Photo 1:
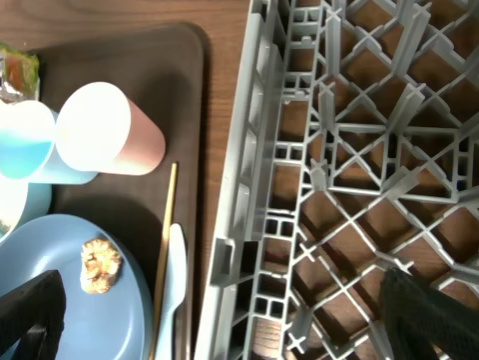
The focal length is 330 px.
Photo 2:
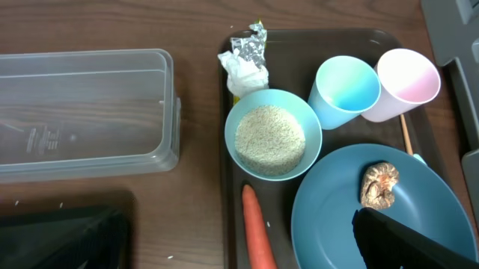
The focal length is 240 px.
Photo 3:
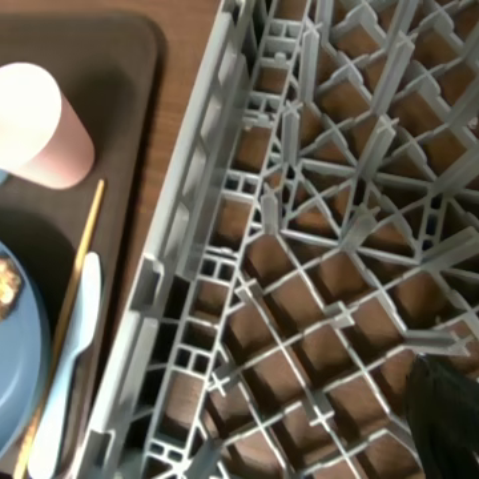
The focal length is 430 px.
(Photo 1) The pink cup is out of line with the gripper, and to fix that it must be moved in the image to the right.
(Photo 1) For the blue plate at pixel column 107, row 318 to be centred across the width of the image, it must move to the right.
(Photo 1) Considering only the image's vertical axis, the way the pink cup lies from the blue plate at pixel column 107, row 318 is up.
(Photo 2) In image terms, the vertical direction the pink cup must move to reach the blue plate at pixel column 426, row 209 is down.
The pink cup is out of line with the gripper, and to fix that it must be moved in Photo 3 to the right.
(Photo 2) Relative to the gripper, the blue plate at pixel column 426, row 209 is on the right.
